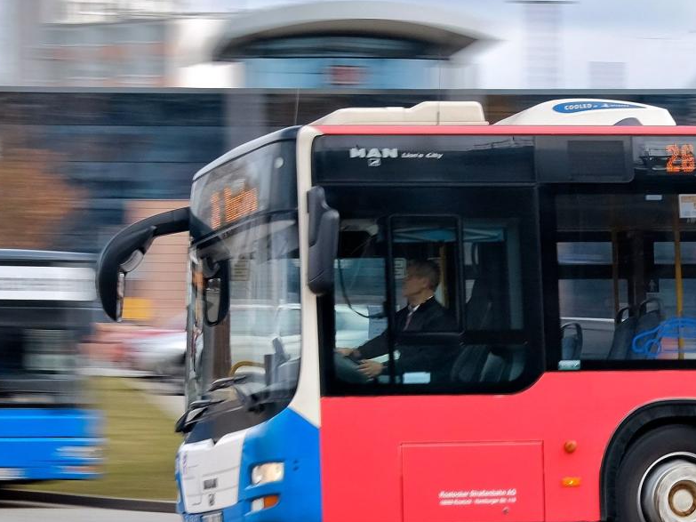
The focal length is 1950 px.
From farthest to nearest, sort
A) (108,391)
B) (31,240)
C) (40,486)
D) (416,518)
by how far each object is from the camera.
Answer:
(31,240), (108,391), (40,486), (416,518)

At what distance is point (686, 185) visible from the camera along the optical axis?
12.6m

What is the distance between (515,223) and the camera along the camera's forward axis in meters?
12.3

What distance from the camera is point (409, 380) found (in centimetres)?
1188

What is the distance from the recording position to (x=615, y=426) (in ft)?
39.8

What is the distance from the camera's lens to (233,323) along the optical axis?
12.5 metres

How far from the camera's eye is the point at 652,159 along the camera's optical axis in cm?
1253

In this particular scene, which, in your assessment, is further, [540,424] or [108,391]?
[108,391]

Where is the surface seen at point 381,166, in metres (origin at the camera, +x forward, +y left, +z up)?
(12.11, -0.21, 0.58)

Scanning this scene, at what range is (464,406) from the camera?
11938mm

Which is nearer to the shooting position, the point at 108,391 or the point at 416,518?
the point at 416,518

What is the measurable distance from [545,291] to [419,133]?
1.25 m

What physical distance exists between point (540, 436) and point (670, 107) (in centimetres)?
5129

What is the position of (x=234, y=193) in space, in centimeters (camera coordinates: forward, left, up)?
(1273, 74, 44)

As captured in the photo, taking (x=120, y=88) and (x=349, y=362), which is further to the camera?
(x=120, y=88)

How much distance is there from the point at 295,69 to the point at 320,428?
51.2 m

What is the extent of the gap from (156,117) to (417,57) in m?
9.48

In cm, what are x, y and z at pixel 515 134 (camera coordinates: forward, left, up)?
(1249, -106, 80)

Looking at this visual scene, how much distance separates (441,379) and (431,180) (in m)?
1.25

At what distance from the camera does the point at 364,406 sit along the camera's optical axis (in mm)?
11778

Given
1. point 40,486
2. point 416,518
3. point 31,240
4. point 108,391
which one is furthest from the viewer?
point 31,240

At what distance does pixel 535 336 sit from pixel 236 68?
5235 cm

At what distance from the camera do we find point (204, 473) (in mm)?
12468
